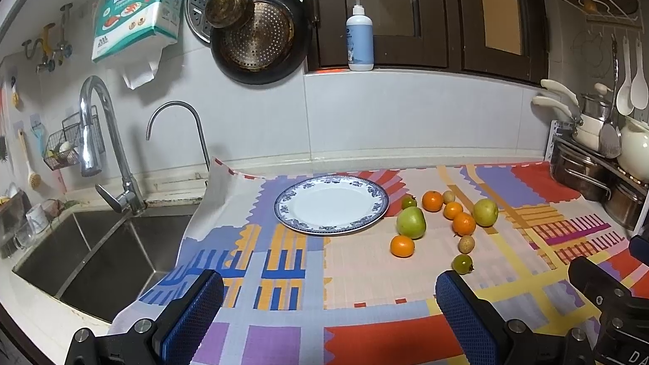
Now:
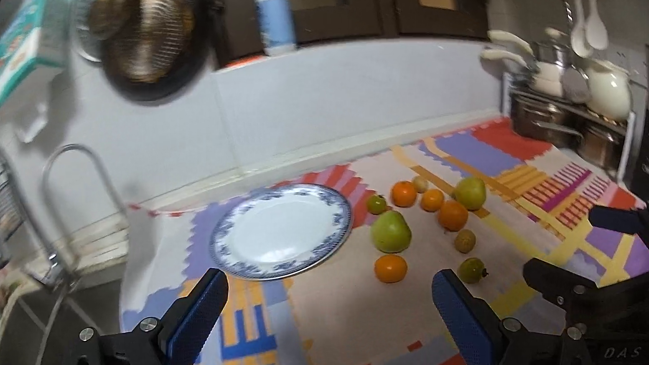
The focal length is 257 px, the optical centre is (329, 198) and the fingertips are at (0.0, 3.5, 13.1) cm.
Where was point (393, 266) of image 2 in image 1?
[404, 244]
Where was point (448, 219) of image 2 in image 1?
[458, 226]
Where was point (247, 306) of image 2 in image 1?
[292, 248]
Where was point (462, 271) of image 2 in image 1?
[454, 263]
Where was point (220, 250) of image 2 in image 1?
[281, 208]
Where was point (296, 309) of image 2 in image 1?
[326, 257]
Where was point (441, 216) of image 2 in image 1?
[454, 223]
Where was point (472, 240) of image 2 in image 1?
[472, 244]
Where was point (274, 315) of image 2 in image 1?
[310, 258]
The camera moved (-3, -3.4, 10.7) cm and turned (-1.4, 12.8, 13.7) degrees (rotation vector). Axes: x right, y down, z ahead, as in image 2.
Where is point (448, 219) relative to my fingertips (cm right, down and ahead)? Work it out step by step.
Match in image 1: (458, 226)
Lens distortion: too large to triangulate
Depth ≈ 30.4 cm
Right of the camera ≈ 15.2 cm
Down from the camera ≈ 2.7 cm
Offset = (right, down, depth) - fingertips = (15.2, 2.7, 30.4) - (0.0, 3.5, 13.1) = (15.2, -0.8, 17.3) cm
Between the fingers? no
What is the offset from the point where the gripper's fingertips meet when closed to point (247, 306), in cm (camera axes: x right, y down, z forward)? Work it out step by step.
Match in image 1: (292, 248)
Lens distortion: too large to triangulate
Depth ≈ 26.6 cm
Right of the camera ≈ -9.5 cm
Down from the camera ≈ 12.3 cm
Offset = (right, down, depth) - fingertips = (-9.5, 12.3, 26.6) - (0.0, 3.5, 13.1) = (-9.5, 8.8, 13.5) cm
Between the fingers? no
